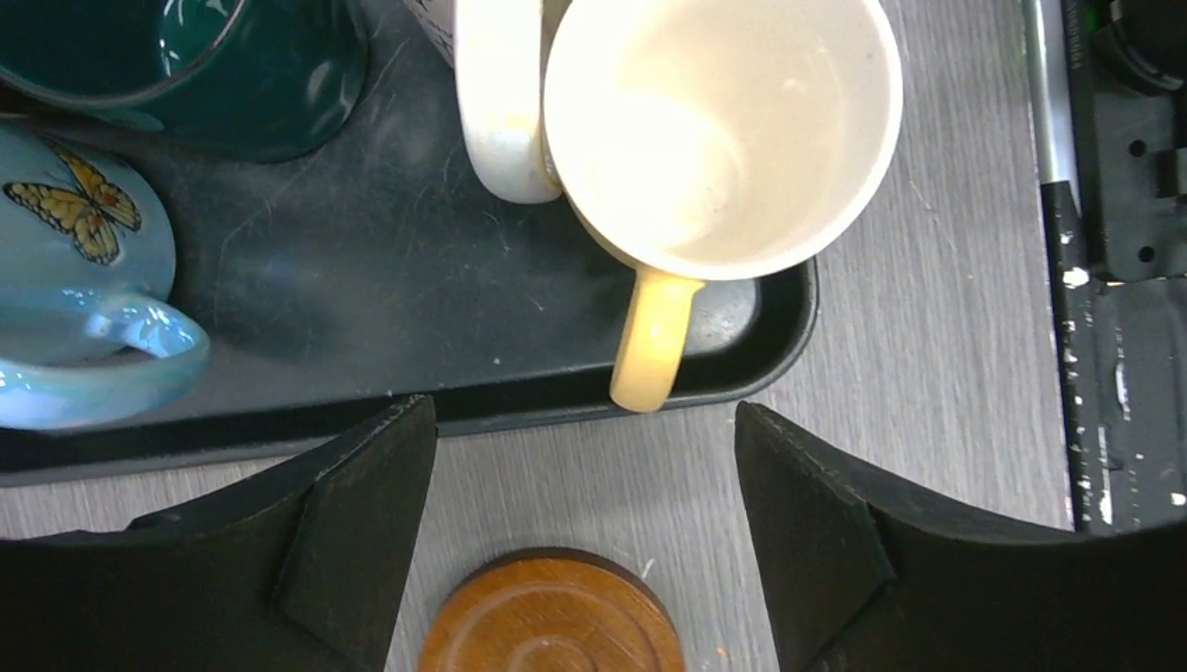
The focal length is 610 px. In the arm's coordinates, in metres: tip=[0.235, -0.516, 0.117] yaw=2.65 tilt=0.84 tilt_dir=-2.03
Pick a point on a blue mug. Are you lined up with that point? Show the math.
Blue mug: pixel (88, 255)
Where the gripper would land, going straight down: (594, 379)
Gap right in the image ≈ -0.160 m
Gap up in the image ≈ 0.043 m
Image right, in the arm's axes = (cos(yaw), sin(yaw)) = (cos(2.65), sin(2.65)) = (-0.882, 0.472)
Image up, in the arm's axes = (-sin(yaw), cos(yaw)) = (-0.472, -0.882)
Move = gap right * image right + gap up * image up = -0.160 * (-0.882, 0.472) + 0.043 * (-0.472, -0.882) = (0.121, -0.113) m
Target = tip + move = (0.235, -0.516) + (0.121, -0.113) = (0.356, -0.629) m
Length of the move = sqrt(0.121^2 + (-0.113)^2) = 0.166 m
Lined up (within 0.02 m)? 0.166 >= 0.02, so no
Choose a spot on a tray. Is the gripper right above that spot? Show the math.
Tray: pixel (377, 286)
Where the gripper would land, going straight down: (594, 379)
Gap right in the image ≈ -0.086 m
Gap up in the image ≈ 0.037 m
Image right, in the arm's axes = (cos(yaw), sin(yaw)) = (cos(2.65), sin(2.65)) = (-0.882, 0.472)
Image up, in the arm's axes = (-sin(yaw), cos(yaw)) = (-0.472, -0.882)
Move = gap right * image right + gap up * image up = -0.086 * (-0.882, 0.472) + 0.037 * (-0.472, -0.882) = (0.058, -0.073) m
Target = tip + move = (0.235, -0.516) + (0.058, -0.073) = (0.293, -0.589) m
Length of the move = sqrt(0.058^2 + (-0.073)^2) = 0.093 m
Lined up (within 0.02 m)? 0.093 >= 0.02, so no
